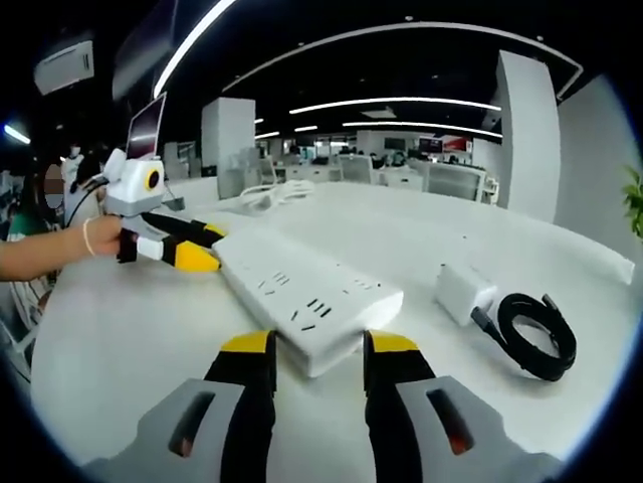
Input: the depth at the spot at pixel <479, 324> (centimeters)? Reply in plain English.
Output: The spot at pixel <479, 324> sits about 11.2 centimetres away.
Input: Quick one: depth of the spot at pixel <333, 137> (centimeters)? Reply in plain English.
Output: Depth: 488.8 centimetres.
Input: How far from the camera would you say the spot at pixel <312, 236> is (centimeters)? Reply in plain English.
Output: It's 32.6 centimetres away.
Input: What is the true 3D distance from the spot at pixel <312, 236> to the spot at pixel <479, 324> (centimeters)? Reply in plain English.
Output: That's roughly 25.7 centimetres.
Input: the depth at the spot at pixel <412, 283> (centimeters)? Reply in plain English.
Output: Close to 20.2 centimetres.
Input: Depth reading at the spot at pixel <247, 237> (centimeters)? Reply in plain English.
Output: It's about 24.3 centimetres away.
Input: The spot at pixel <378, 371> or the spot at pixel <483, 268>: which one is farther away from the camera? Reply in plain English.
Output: The more distant is the spot at pixel <483, 268>.
